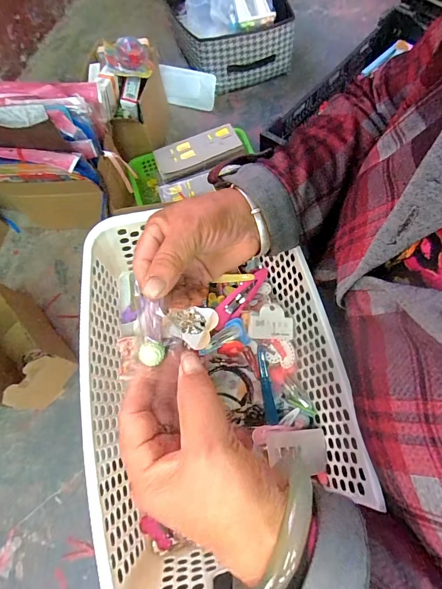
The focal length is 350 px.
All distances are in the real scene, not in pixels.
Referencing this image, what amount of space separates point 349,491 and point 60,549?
0.644m

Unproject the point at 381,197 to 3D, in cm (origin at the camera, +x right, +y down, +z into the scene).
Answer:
(11.3, -7.0, 23.1)

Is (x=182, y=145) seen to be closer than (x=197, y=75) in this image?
Yes

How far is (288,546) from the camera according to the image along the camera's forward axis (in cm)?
19.5

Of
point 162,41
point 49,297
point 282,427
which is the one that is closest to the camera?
point 282,427

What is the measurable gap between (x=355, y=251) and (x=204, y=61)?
962 millimetres

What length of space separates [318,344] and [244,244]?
117mm

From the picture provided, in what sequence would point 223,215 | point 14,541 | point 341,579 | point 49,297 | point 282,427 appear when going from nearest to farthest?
point 341,579 → point 223,215 → point 282,427 → point 14,541 → point 49,297

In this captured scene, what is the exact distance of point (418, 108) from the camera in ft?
0.694

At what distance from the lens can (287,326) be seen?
359mm

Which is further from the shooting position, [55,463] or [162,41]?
[162,41]

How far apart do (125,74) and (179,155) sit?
0.223 m

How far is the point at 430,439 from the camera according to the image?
18.7 cm

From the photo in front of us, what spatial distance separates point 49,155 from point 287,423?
597mm

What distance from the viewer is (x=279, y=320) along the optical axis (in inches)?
14.03

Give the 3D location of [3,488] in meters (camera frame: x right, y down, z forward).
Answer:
(-0.414, 0.361, 0.771)

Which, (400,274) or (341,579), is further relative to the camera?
(400,274)

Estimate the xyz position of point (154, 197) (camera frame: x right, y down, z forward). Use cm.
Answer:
(-17.0, -26.6, 91.0)

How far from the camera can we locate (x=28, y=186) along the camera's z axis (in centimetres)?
74.7

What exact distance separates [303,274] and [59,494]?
27.30 inches

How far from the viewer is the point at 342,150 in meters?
0.284

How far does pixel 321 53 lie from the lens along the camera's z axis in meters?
1.058

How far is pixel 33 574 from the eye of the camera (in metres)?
0.720
